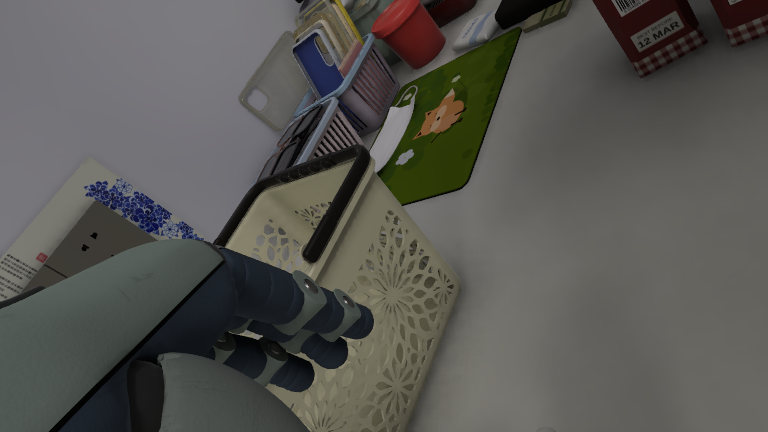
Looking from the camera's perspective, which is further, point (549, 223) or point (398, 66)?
point (398, 66)

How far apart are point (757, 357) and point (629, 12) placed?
26.4 cm

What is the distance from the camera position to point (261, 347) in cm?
17.3

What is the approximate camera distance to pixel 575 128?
0.459 m

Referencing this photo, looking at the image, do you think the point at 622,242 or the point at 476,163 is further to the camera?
the point at 476,163

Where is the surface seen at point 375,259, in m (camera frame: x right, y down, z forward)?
(-0.006, 0.030, 0.366)

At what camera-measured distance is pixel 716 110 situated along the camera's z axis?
0.365 meters

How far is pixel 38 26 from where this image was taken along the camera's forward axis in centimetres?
59.2

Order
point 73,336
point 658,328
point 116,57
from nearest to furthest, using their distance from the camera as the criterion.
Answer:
point 73,336 < point 658,328 < point 116,57

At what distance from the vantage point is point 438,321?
1.337ft

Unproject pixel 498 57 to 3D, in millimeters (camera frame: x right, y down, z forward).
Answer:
(136, -189, 640)

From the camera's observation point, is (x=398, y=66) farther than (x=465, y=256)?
Yes

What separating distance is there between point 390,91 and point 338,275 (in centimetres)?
50.5

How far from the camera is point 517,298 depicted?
385mm

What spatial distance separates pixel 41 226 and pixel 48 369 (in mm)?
582

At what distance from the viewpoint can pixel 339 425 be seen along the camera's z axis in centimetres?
42.8

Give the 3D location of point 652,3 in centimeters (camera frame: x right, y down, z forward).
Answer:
(19.8, -15.7, 39.5)

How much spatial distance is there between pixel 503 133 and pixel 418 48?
0.298 meters

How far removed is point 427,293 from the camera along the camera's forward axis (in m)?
0.401

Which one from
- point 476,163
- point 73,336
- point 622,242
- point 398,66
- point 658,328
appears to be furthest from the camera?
point 398,66

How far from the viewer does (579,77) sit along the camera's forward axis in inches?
19.76

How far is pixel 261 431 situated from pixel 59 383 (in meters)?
0.027

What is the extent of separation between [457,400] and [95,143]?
494 mm
